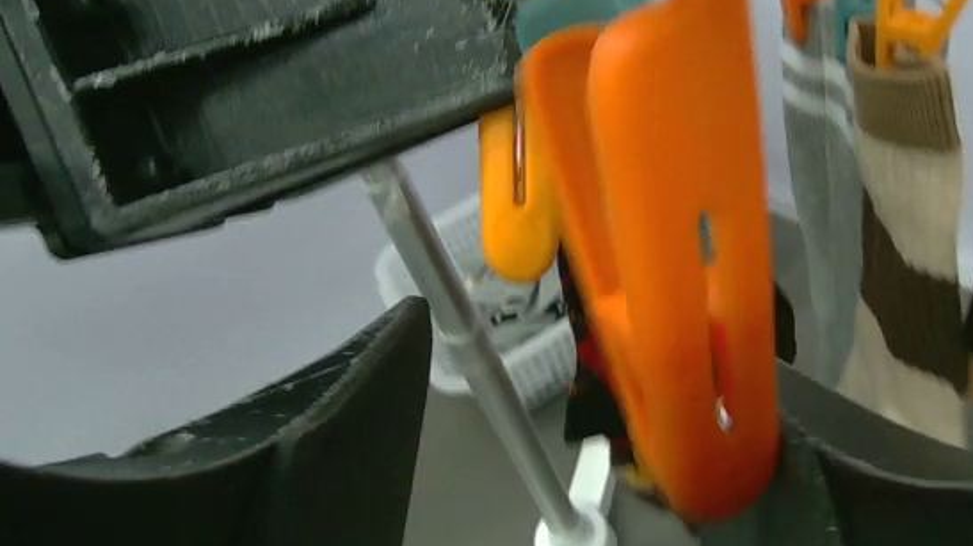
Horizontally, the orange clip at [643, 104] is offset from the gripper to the right.
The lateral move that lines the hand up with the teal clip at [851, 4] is 103 millimetres right.
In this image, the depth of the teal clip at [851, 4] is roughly 244 millimetres.
